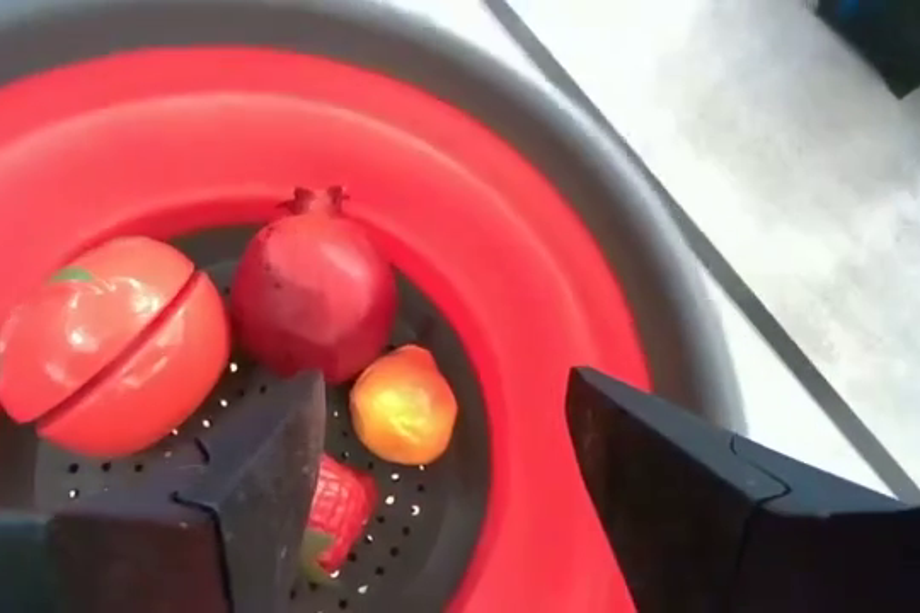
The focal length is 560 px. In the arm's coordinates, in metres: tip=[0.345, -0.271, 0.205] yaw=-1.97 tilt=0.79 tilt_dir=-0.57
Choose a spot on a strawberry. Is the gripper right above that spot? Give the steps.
Strawberry: at (333, 508)
Going straight down, the gripper lands at: (417, 438)
Error right in the picture ≈ -0.021 m
Error up in the picture ≈ -0.017 m
Picture right, in the arm's axes = (cos(yaw), sin(yaw)) = (cos(-1.97), sin(-1.97)) = (-0.389, -0.921)
Picture up, in the arm's axes = (-sin(yaw), cos(yaw)) = (0.921, -0.389)
Move = error right × picture right + error up × picture up = -0.021 × (-0.389, -0.921) + (-0.017) × (0.921, -0.389) = (-0.007, 0.026) m
Target = tip + move = (0.345, -0.271) + (-0.007, 0.026) = (0.338, -0.245) m
Length of the move = √((-0.007)² + 0.026²) = 0.027 m
Lined up (within 0.02 m)? 0.027 ≥ 0.02, so no
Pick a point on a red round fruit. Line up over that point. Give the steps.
Red round fruit: at (103, 348)
Going straight down, the gripper lands at: (417, 438)
Error right in the picture ≈ -0.075 m
Error up in the picture ≈ 0.014 m
Picture right, in the arm's axes = (cos(yaw), sin(yaw)) = (cos(-1.97), sin(-1.97)) = (-0.389, -0.921)
Picture up, in the arm's axes = (-sin(yaw), cos(yaw)) = (0.921, -0.389)
Move = error right × picture right + error up × picture up = -0.075 × (-0.389, -0.921) + 0.014 × (0.921, -0.389) = (0.042, 0.064) m
Target = tip + move = (0.345, -0.271) + (0.042, 0.064) = (0.387, -0.207) m
Length of the move = √(0.042² + 0.064²) = 0.077 m
Lined up already (within 0.02 m)? 0.077 ≥ 0.02, so no
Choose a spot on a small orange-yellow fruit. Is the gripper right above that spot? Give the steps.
Small orange-yellow fruit: at (404, 406)
Going straight down, the gripper lands at: (417, 438)
Error right in the picture ≈ -0.003 m
Error up in the picture ≈ 0.008 m
Picture right, in the arm's axes = (cos(yaw), sin(yaw)) = (cos(-1.97), sin(-1.97)) = (-0.389, -0.921)
Picture up, in the arm's axes = (-sin(yaw), cos(yaw)) = (0.921, -0.389)
Move = error right × picture right + error up × picture up = -0.003 × (-0.389, -0.921) + 0.008 × (0.921, -0.389) = (0.009, 0.000) m
Target = tip + move = (0.345, -0.271) + (0.009, 0.000) = (0.354, -0.271) m
Length of the move = √(0.009² + 0.000²) = 0.009 m
Lined up (within 0.02 m)? 0.009 < 0.02, so yes
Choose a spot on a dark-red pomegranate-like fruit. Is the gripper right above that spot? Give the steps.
Dark-red pomegranate-like fruit: at (310, 293)
Going straight down, the gripper lands at: (417, 438)
Error right in the picture ≈ -0.030 m
Error up in the picture ≈ 0.033 m
Picture right, in the arm's axes = (cos(yaw), sin(yaw)) = (cos(-1.97), sin(-1.97)) = (-0.389, -0.921)
Picture up, in the arm's axes = (-sin(yaw), cos(yaw)) = (0.921, -0.389)
Move = error right × picture right + error up × picture up = -0.030 × (-0.389, -0.921) + 0.033 × (0.921, -0.389) = (0.042, 0.015) m
Target = tip + move = (0.345, -0.271) + (0.042, 0.015) = (0.387, -0.256) m
Length of the move = √(0.042² + 0.015²) = 0.045 m
Lined up (within 0.02 m)? 0.045 ≥ 0.02, so no
